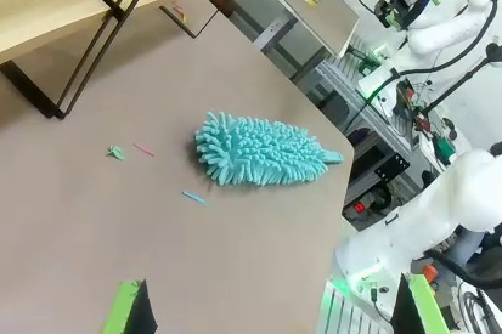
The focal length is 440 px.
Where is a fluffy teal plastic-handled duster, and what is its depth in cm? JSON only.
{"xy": [259, 152], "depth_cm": 64.0}
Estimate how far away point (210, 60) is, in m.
0.800
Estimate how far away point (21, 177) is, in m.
0.395
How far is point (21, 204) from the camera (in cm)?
37.9
